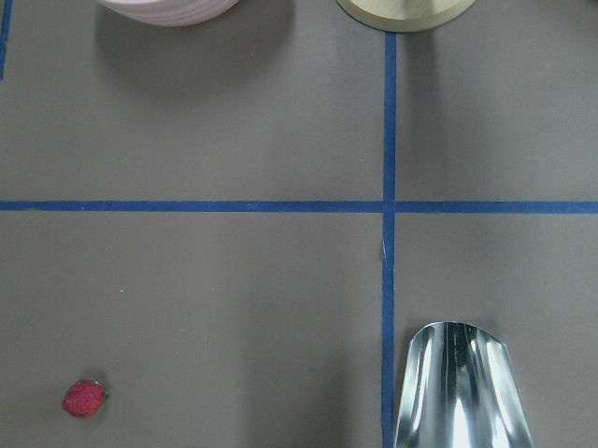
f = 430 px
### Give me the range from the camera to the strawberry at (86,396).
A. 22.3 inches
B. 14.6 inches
B

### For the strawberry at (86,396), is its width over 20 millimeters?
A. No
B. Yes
B

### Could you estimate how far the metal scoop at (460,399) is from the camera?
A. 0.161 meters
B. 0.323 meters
B

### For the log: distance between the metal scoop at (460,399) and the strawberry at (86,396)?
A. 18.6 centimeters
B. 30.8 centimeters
B

